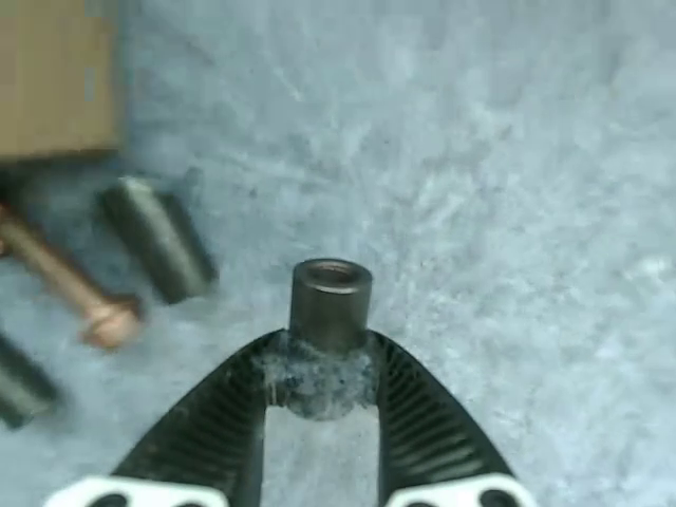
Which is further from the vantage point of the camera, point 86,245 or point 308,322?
point 86,245

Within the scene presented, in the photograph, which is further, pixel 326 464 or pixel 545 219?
pixel 326 464

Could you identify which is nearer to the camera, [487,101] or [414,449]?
[414,449]

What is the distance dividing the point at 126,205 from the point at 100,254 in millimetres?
28

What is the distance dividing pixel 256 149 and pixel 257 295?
0.044 m

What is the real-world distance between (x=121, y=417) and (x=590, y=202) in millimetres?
161

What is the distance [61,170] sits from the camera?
134 millimetres

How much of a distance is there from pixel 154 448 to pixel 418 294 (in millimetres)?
85

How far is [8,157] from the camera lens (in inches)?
3.39

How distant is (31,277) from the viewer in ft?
0.475

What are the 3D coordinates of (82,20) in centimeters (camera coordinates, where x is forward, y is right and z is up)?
(10.0, -5.6, 4.9)

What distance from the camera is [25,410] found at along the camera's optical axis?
0.142 meters

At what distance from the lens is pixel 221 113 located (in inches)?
5.06

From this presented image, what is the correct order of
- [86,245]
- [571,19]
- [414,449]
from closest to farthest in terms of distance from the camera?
[414,449]
[571,19]
[86,245]

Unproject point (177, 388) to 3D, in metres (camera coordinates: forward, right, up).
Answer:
(0.155, -0.056, -0.044)

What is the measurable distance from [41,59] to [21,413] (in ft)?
0.350

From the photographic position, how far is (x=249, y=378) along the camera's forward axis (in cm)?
10.6

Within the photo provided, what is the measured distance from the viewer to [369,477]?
0.163 metres

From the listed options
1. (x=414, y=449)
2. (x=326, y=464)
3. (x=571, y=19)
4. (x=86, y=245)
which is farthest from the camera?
(x=326, y=464)

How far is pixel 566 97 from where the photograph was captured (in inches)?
4.94

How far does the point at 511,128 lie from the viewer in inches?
5.04

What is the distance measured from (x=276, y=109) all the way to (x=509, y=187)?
2.66 inches

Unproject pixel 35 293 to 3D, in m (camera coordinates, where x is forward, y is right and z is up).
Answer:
(0.146, -0.096, -0.012)
